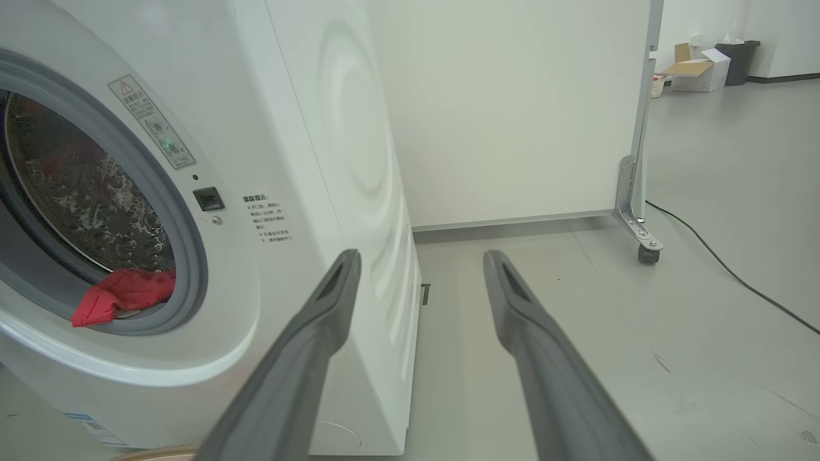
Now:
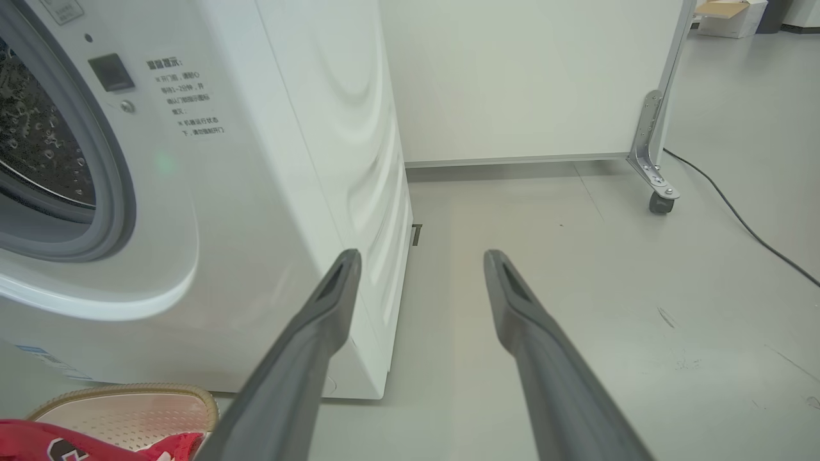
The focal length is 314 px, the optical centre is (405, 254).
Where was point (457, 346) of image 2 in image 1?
[470, 399]
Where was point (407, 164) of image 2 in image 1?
[414, 228]
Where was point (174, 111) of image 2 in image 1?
[257, 227]
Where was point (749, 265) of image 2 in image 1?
[737, 306]
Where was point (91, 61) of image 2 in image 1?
[194, 192]
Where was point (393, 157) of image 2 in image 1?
[402, 228]
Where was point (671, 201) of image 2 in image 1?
[657, 252]
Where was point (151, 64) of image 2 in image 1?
[246, 198]
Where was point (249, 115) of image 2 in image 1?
[310, 228]
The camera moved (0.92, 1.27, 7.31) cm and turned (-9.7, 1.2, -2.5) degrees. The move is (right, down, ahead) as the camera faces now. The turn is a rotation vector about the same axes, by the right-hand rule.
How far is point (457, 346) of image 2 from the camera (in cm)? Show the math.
In image 1: (470, 399)
Lens distortion: small
Corrected for the turn = (470, 399) rotated by (9.7, -1.2, 2.5) degrees = (455, 341)
Shift in y = 341 - 346 = -5 px, too small to triangulate
Depth ≈ 54.5 cm
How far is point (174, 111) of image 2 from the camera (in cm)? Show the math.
In image 1: (257, 227)
Lens distortion: small
Corrected for the turn = (257, 227) rotated by (9.7, -1.2, 2.5) degrees = (247, 165)
Shift in x = 247 - 174 = 73 px
Pixels from centre = 247 - 405 = -158 px
Depth = (focal length · move right - pixels from centre · move ahead) / shift = (314 · 0.92 - (-158) · 7.31) / 73 = (288.88 - (-1154.98)) / 73 = 1443.86 / 73 = 19.8 cm
